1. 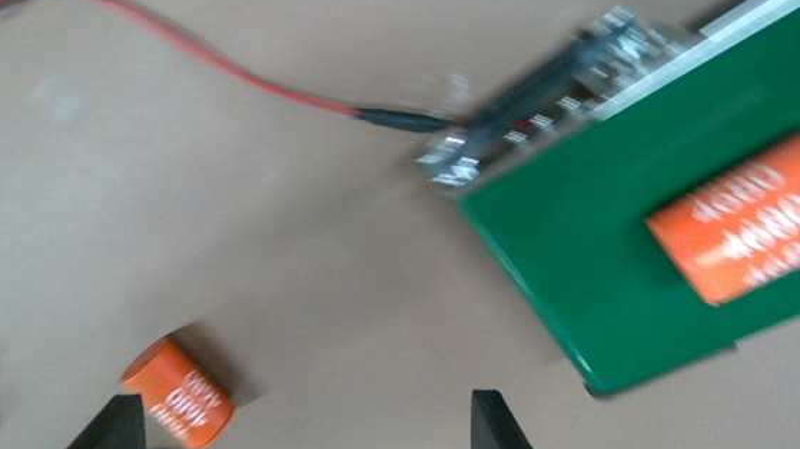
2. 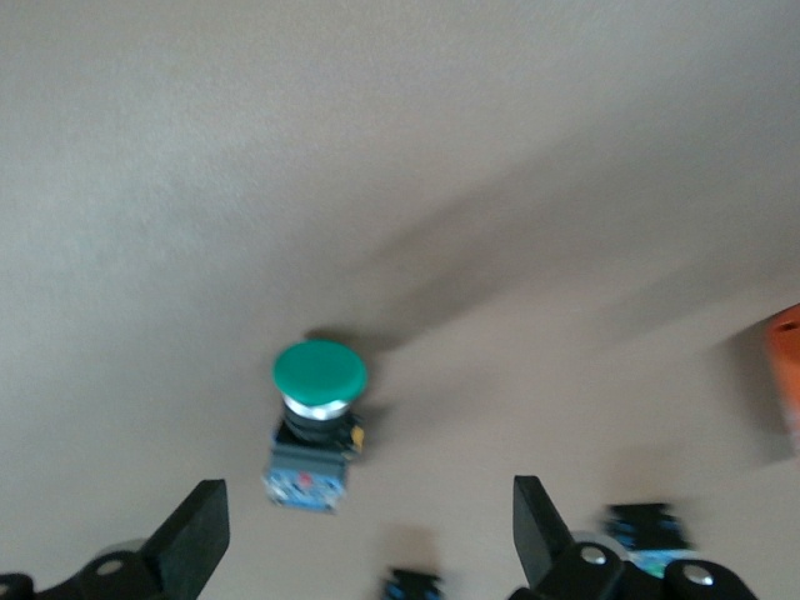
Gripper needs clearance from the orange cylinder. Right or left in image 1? Right
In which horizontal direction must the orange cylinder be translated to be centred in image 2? Left
